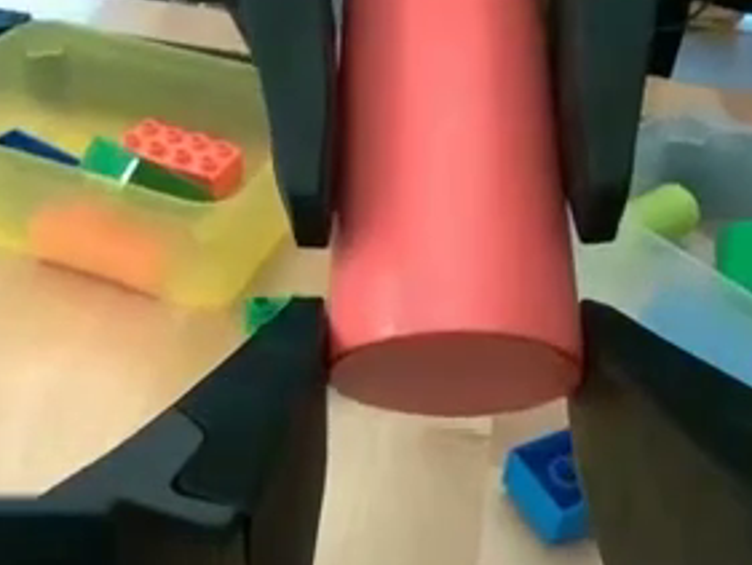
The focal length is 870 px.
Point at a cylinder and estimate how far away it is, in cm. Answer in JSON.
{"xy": [453, 269], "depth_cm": 9.0}
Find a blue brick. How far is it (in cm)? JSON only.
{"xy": [541, 488], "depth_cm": 30.8}
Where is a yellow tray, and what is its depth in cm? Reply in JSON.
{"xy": [65, 81], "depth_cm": 51.4}
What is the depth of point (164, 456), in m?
0.066
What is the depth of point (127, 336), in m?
0.387
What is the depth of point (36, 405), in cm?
35.1
